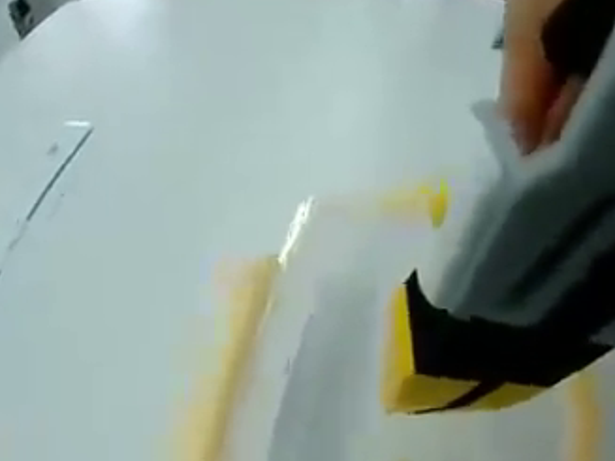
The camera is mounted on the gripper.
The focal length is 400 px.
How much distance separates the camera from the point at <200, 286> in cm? 25.8 cm
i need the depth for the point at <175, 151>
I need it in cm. 34.0 cm
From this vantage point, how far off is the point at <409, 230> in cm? 26.6 cm
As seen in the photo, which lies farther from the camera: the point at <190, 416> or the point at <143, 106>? the point at <143, 106>
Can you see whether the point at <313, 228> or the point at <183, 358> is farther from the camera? the point at <313, 228>
